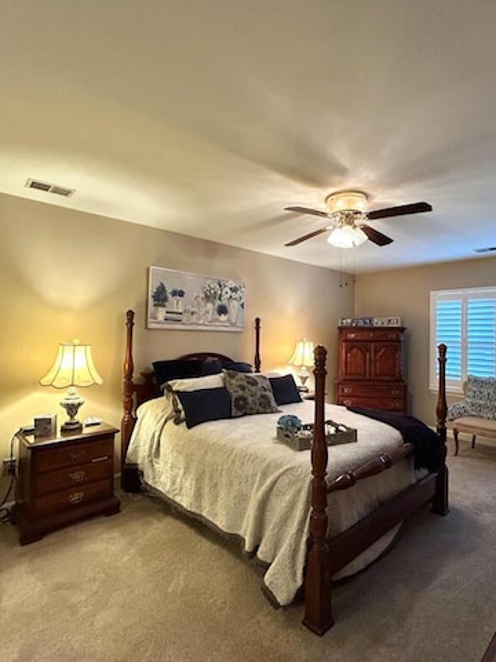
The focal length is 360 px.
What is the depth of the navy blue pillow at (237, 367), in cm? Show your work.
Edge pixels: (221, 364), (252, 369)
True size ≈ 35.0 cm
Size in pixels = sqrt((252 - 221)^2 + (369 - 364)^2) = 31 px
Distance from the camera = focal length * true size / size in pixels = 360 * 35.0 / 31 = 406.5 cm
